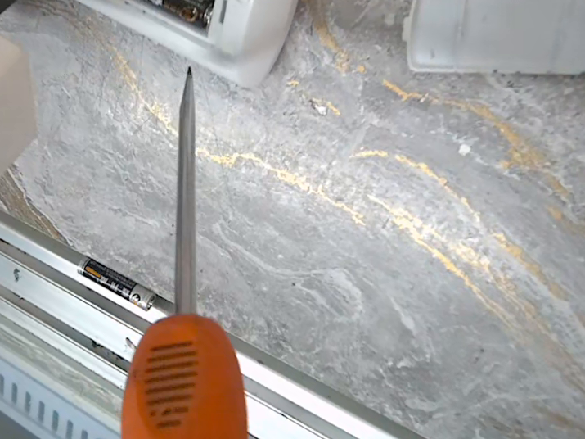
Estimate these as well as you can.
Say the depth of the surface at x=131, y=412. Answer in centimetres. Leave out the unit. 8.7
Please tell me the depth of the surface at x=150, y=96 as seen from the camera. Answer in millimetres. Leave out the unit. 225
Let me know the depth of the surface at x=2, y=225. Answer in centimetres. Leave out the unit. 27.7
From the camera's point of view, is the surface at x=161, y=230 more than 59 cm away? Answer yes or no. No
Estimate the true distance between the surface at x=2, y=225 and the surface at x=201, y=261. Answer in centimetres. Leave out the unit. 12.3
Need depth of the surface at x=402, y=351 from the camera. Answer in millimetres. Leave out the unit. 232
